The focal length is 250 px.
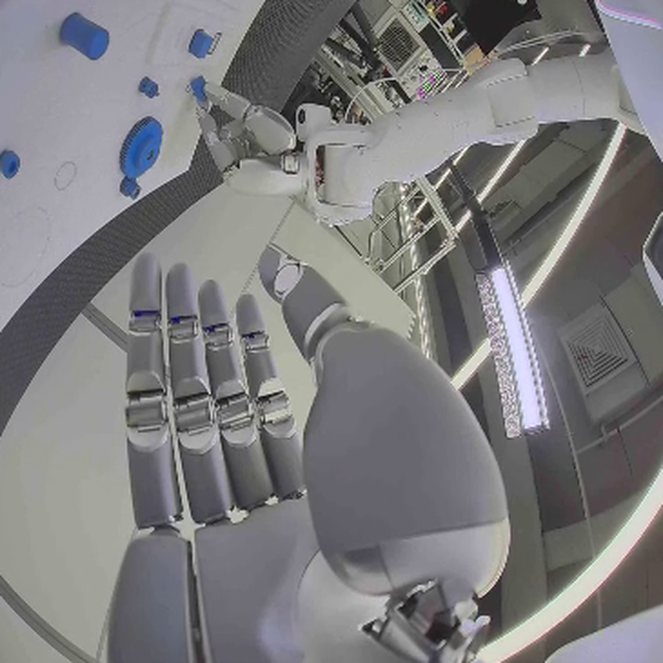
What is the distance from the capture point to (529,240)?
205.8cm

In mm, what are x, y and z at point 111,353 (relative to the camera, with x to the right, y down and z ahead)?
(-986, 63, 836)

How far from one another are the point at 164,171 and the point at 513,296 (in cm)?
77.5

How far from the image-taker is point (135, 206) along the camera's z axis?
0.28 m

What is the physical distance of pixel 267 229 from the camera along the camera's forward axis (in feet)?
3.81

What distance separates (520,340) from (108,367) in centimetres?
149.9

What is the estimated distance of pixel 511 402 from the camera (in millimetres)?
484

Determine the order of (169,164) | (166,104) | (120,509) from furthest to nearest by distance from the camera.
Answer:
(120,509), (169,164), (166,104)

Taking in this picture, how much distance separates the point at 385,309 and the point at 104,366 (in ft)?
4.63

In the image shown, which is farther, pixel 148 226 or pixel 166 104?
pixel 148 226

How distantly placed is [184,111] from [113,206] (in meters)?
0.14

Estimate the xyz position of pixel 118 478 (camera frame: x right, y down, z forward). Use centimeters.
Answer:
(-94.1, 51.1, 75.8)

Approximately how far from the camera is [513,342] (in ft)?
1.70

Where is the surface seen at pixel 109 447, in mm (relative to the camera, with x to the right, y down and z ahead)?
(-977, 397, 763)

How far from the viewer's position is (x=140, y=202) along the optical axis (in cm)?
29.2

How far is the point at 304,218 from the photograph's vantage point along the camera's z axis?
1.21m

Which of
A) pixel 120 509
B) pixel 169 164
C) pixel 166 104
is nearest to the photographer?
pixel 166 104

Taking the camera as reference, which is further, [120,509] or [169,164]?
[120,509]

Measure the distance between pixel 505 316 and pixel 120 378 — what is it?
56.58 inches

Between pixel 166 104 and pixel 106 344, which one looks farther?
pixel 106 344

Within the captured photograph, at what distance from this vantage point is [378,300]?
129.6 centimetres

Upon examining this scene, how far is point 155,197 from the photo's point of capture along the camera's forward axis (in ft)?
1.07

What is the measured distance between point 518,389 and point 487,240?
34.8 cm
